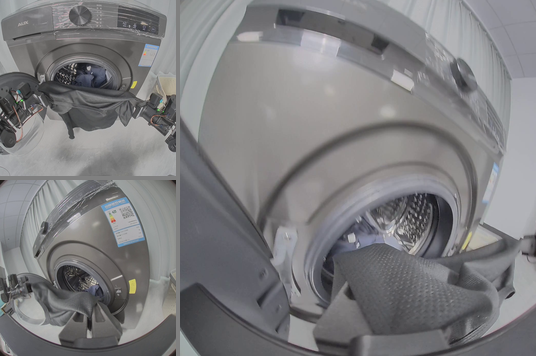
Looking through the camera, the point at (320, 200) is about 14.3 cm away.
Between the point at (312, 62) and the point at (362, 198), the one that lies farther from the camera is the point at (362, 198).
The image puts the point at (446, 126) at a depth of 15.1 cm.
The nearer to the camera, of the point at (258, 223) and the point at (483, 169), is the point at (258, 223).
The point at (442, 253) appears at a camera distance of 25.8 cm.
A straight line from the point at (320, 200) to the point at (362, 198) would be 4.6 cm long.
